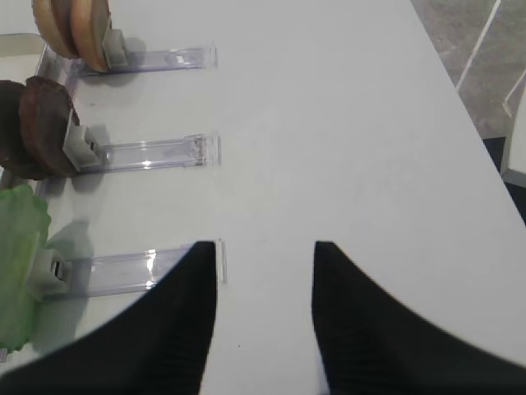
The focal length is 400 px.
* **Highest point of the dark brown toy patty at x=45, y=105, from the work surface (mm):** 91
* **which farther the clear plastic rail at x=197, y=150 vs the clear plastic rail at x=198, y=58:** clear plastic rail at x=198, y=58
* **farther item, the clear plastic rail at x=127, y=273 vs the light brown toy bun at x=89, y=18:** light brown toy bun
